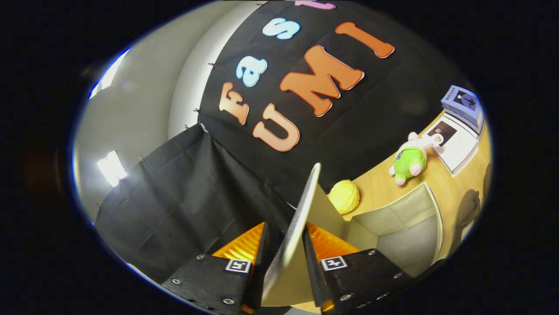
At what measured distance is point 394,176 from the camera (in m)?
0.439

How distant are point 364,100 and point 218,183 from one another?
3.507 feet

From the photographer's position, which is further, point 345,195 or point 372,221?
point 345,195

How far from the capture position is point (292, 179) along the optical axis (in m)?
0.982

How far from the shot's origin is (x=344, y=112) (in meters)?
0.591

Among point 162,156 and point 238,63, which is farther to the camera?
point 162,156

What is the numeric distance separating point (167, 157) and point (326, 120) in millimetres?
1212

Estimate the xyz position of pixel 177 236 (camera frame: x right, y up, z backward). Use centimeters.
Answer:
(-73.1, -58.1, -64.7)

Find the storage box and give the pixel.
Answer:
[430,205]

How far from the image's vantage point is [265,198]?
1.005 m

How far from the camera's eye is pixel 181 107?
1.266 meters

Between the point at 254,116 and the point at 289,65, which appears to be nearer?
the point at 289,65

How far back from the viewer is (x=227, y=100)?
0.873m

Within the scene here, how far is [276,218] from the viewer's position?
971mm

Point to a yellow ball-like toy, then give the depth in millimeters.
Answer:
(345, 197), 510 millimeters

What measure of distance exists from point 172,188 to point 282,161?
33.51 inches

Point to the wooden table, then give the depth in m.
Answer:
[380, 187], 0.472 m

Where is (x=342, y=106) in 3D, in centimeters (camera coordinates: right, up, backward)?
(27.8, 30.4, -58.0)

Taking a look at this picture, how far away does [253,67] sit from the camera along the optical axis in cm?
64.6

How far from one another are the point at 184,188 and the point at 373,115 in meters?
1.267
